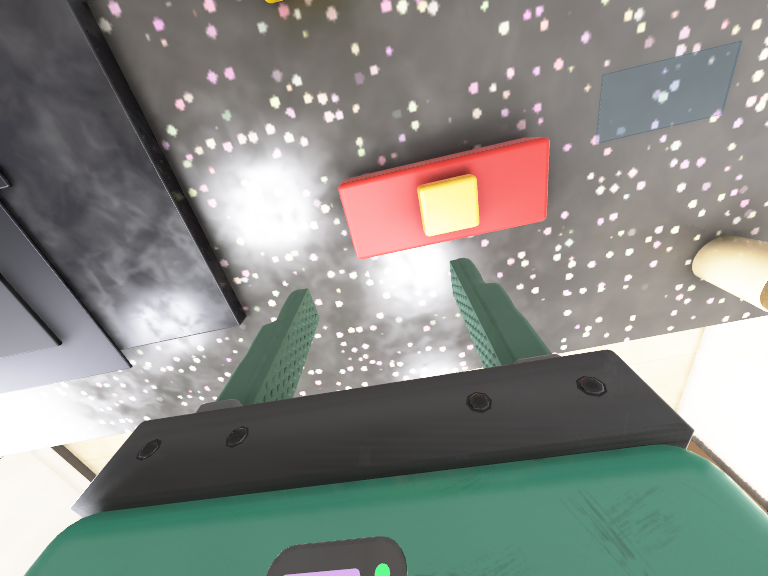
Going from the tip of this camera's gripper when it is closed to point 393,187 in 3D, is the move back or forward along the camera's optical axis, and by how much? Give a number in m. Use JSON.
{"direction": "forward", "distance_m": 0.110}

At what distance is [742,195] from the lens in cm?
32.1

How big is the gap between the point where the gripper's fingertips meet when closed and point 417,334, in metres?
0.252

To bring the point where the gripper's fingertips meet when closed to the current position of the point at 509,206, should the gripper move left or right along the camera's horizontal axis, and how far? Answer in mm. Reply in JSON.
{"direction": "right", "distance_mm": 119}

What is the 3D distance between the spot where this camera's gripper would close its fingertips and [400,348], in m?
0.264

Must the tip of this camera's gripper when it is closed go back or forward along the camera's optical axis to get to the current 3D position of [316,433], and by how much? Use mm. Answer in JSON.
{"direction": "back", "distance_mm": 95}

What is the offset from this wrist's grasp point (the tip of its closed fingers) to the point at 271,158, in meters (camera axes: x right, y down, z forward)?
(-0.111, -0.131, 0.138)

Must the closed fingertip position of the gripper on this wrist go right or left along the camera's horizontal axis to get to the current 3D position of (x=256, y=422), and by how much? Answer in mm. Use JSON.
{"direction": "left", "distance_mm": 26}

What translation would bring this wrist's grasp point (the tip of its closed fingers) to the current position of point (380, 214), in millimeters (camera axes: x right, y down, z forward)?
(-2, -70, 120)

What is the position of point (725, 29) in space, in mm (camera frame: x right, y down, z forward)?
(300, -227, 255)

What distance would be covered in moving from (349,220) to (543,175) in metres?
0.180

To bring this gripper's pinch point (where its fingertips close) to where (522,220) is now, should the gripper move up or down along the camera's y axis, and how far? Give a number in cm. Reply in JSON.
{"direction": "up", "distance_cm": 6.6}

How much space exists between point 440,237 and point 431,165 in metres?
0.066

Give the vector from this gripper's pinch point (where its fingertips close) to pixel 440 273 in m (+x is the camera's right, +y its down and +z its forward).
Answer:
(0.070, -0.019, 0.200)

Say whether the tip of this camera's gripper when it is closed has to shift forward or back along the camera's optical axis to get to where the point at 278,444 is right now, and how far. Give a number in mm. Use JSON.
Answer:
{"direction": "back", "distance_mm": 95}

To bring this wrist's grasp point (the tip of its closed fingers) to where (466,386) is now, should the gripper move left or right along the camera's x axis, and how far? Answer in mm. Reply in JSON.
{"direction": "right", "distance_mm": 19}

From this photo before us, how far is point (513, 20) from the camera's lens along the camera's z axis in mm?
248

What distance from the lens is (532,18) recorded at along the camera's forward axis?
24.8 centimetres

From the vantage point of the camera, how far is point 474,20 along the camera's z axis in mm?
248

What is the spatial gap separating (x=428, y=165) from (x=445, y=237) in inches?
2.69
